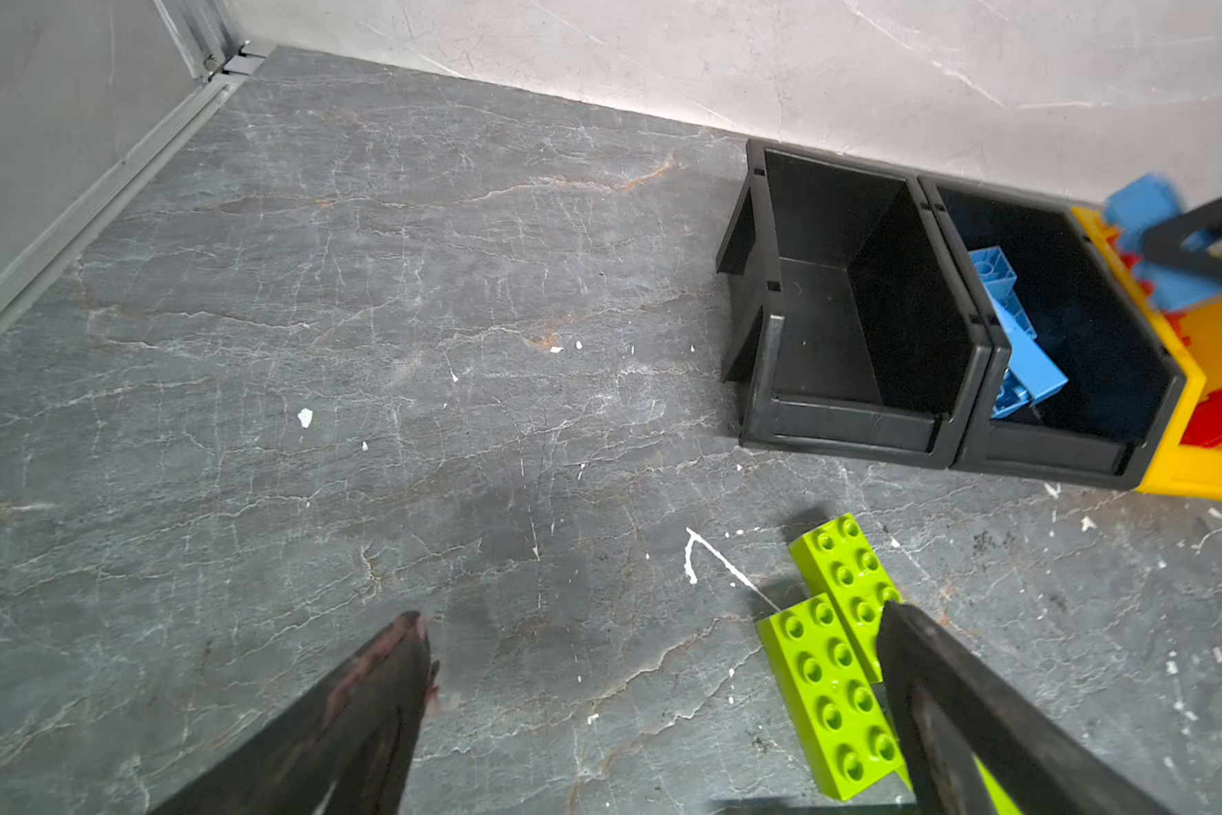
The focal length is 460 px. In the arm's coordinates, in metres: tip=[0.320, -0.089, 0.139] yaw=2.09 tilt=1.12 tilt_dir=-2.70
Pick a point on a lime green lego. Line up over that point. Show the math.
Lime green lego: pixel (851, 747)
Spot straight below the gripper: (602, 704)
Gap right in the image ≈ 0.099 m
Gap up in the image ≈ -0.015 m
Image right, in the arm's axes = (cos(yaw), sin(yaw)) = (cos(2.09), sin(2.09)) = (-0.496, 0.868)
Image up, in the arm's axes = (-sin(yaw), cos(yaw)) = (-0.868, -0.496)
Move = gap right × image right + gap up × image up = 0.099 × (-0.496, 0.868) + (-0.015) × (-0.868, -0.496) = (-0.036, 0.093) m
Target = tip + move = (0.320, -0.089) + (-0.036, 0.093) = (0.284, 0.004) m
Length of the move = √((-0.036)² + 0.093²) = 0.100 m
Lined up before the move (within 0.02 m)? 0.100 ≥ 0.02, so no
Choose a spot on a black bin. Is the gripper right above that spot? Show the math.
Black bin: pixel (860, 342)
Spot straight below the gripper: (602, 704)
Gap right in the image ≈ 0.166 m
Gap up in the image ≈ 0.200 m
Image right, in the arm's axes = (cos(yaw), sin(yaw)) = (cos(2.09), sin(2.09)) = (-0.496, 0.868)
Image up, in the arm's axes = (-sin(yaw), cos(yaw)) = (-0.868, -0.496)
Move = gap right × image right + gap up × image up = 0.166 × (-0.496, 0.868) + 0.200 × (-0.868, -0.496) = (-0.256, 0.045) m
Target = tip + move = (0.320, -0.089) + (-0.256, 0.045) = (0.064, -0.044) m
Length of the move = √((-0.256)² + 0.045²) = 0.260 m
Lined up (within 0.02 m)? 0.260 ≥ 0.02, so no
